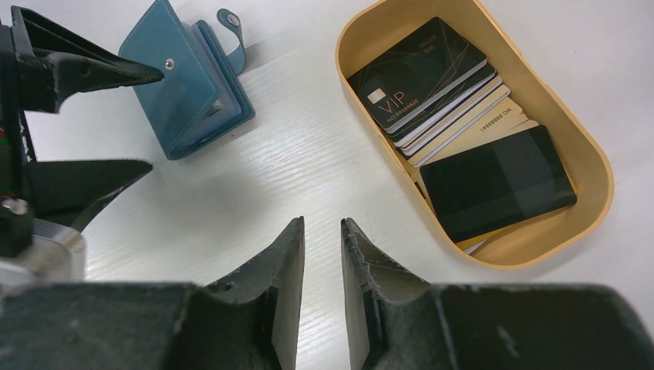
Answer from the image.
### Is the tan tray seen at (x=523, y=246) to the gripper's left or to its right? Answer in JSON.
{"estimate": "right"}

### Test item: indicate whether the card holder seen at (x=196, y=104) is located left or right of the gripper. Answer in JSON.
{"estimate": "left"}

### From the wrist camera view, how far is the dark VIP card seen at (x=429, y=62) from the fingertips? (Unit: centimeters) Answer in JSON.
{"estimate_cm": 15.2}

